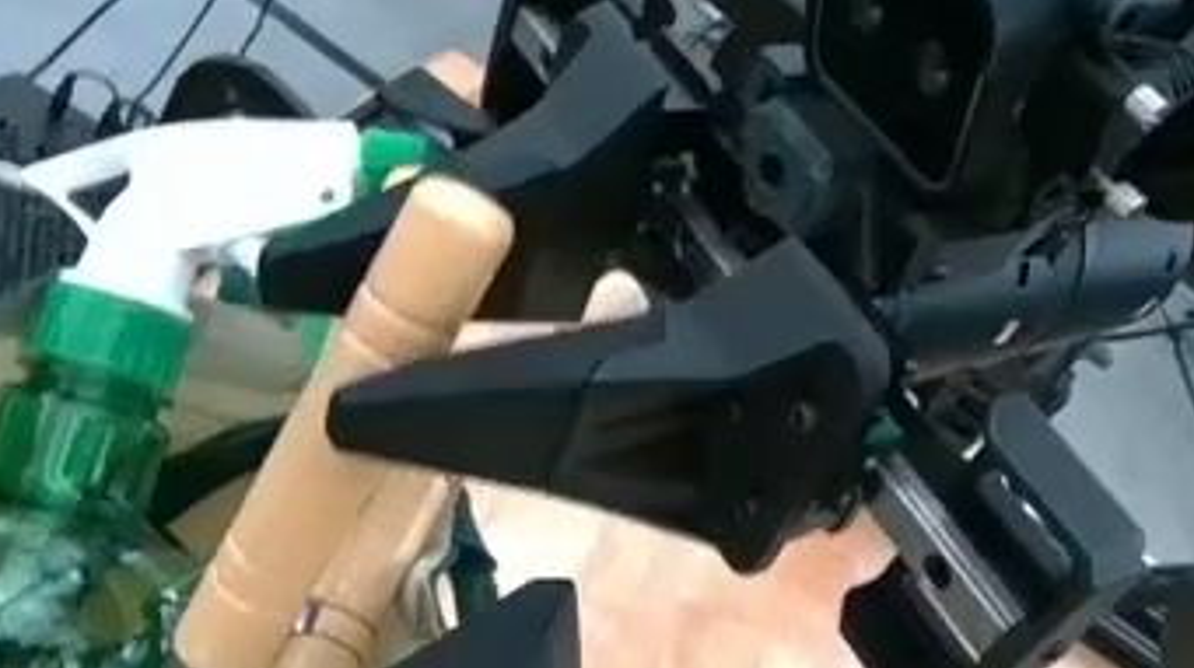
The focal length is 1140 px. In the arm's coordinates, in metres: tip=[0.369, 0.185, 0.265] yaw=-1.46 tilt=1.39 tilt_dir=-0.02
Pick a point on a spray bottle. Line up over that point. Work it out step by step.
Spray bottle: pixel (103, 456)
Spot straight below the gripper: below the image
Error right in the image ~ -0.088 m
Error up in the image ~ 0.104 m
Image right, in the arm's axes = (cos(yaw), sin(yaw)) = (cos(-1.46), sin(-1.46)) = (0.111, -0.994)
Image up, in the arm's axes = (-sin(yaw), cos(yaw)) = (0.994, 0.111)
Move = error right * image right + error up * image up = -0.088 * (0.111, -0.994) + 0.104 * (0.994, 0.111) = (0.094, 0.099) m
Target = tip + move = (0.369, 0.185) + (0.094, 0.099) = (0.463, 0.284) m
Distance to move = sqrt(0.094**2 + 0.099**2) = 0.137 m
Lined up before the move (within 0.02 m)? 0.137 >= 0.02, so no
